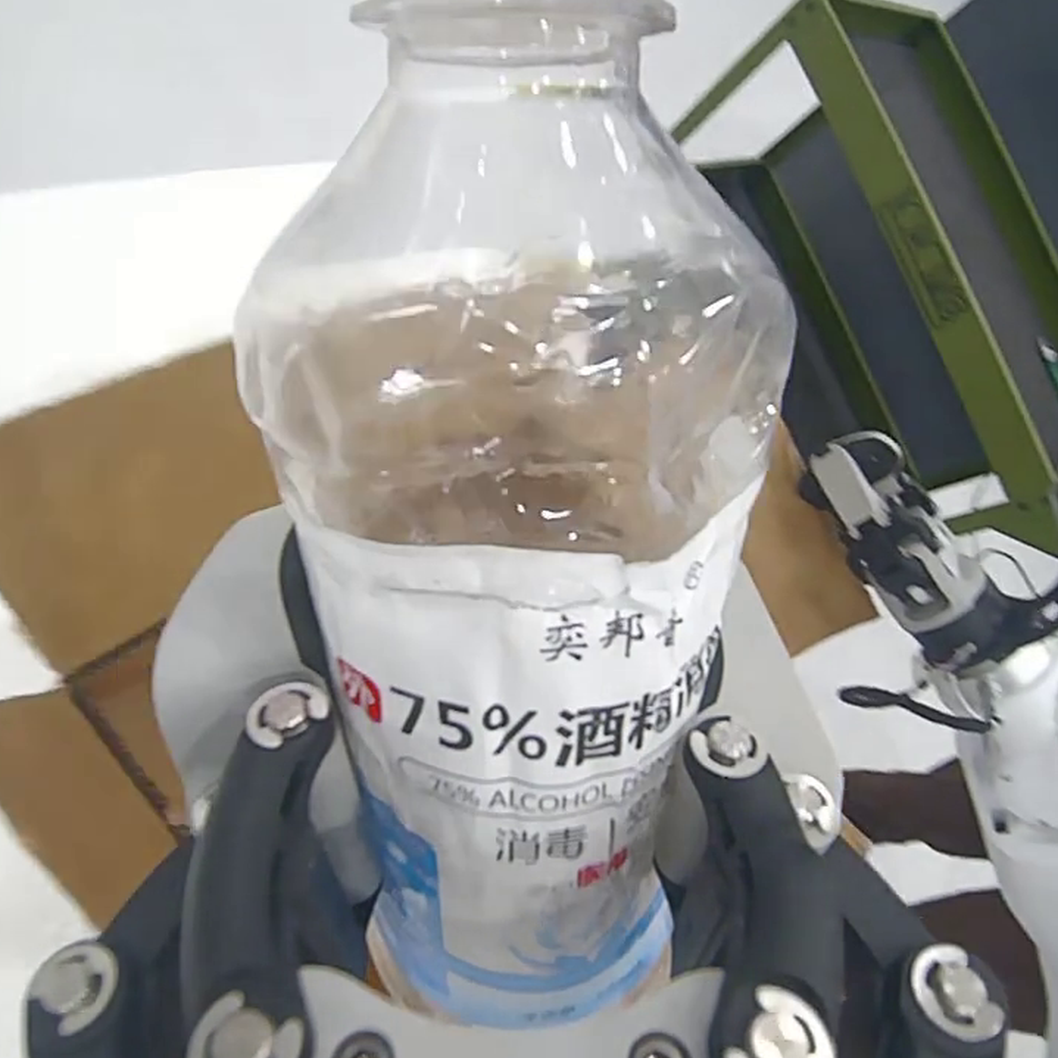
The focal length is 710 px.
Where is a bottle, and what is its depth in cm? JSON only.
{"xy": [514, 352], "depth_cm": 6.6}
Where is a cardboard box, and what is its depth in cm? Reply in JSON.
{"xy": [89, 508], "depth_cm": 24.6}
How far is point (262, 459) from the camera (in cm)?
29.3
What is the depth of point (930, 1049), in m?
0.063
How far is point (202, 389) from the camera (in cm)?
25.2
